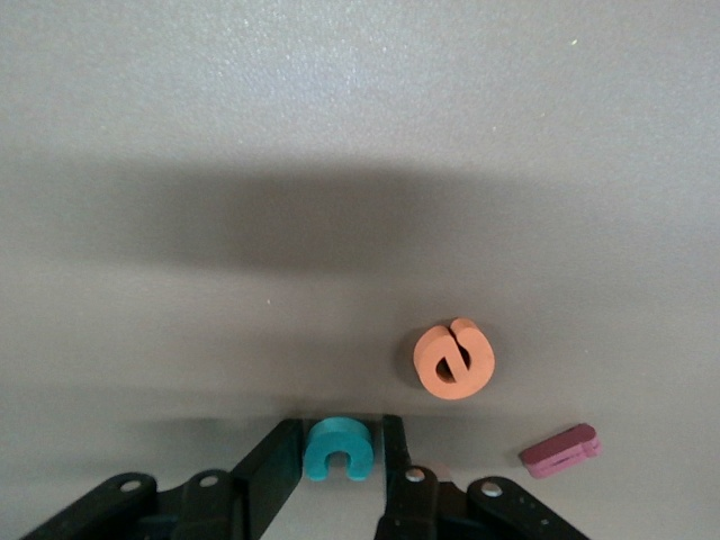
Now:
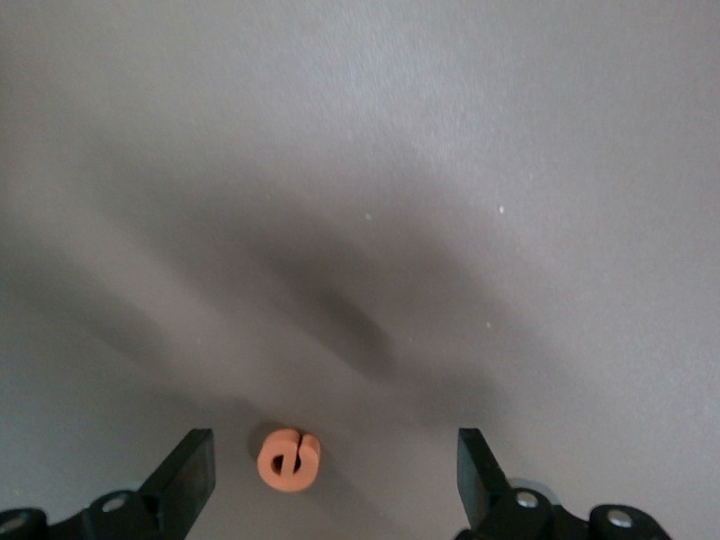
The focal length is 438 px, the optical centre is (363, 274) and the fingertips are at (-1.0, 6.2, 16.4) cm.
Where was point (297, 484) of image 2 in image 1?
[480, 378]
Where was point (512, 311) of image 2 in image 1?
out of view
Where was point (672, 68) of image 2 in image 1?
out of view
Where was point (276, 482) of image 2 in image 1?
[454, 391]
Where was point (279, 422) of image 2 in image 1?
[416, 328]
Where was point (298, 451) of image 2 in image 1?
[458, 342]
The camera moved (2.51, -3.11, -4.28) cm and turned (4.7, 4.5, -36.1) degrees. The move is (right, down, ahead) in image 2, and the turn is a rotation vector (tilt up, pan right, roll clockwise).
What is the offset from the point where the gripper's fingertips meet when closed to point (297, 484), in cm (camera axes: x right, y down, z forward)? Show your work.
In image 1: (480, 378)
Lens distortion: small
With the camera's turn undone = (480, 378) rotated by (-4.7, -4.5, 36.1) degrees = (353, 453)
Parallax in x = 353 - 297 = 56 px
Pixels from centre = 353 - 363 = -10 px
Depth = (focal length * move right - pixels from centre * move ahead) / parallax = (438 * 2.51 - (-10) * (-4.28)) / 56 = (1099.38 - 42.8) / 56 = 1056.58 / 56 = 18.9 cm
Right of the camera = (x - centre x) * depth / focal length = (297 - 363) * 18.9 / 438 = -2.8 cm
Down from the camera = (y - centre y) * depth / focal length = (484 - 274) * 18.9 / 438 = 9.1 cm
From the fingertips = (right, down, depth) - fingertips = (-2.8, 9.1, 18.9) - (-1.0, 6.2, 16.4) = (-1.8, 2.9, 2.5) cm
If I closed now, would that point be between the fingertips? no
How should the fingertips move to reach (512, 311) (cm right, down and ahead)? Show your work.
In image 1: out of view, so can't triangulate
Estimated depth ≈ 17.0 cm
Right of the camera = (x - centre x) * depth / focal length = (512 - 363) * 17.0 / 438 = 5.8 cm
Down from the camera = (y - centre y) * depth / focal length = (311 - 274) * 17.0 / 438 = 1.4 cm
From the fingertips = (right, down, depth) - fingertips = (5.8, 1.4, 17.0) - (-1.0, 6.2, 16.4) = (6.8, -4.8, 0.6) cm
If I closed now, would that point be between the fingertips? no
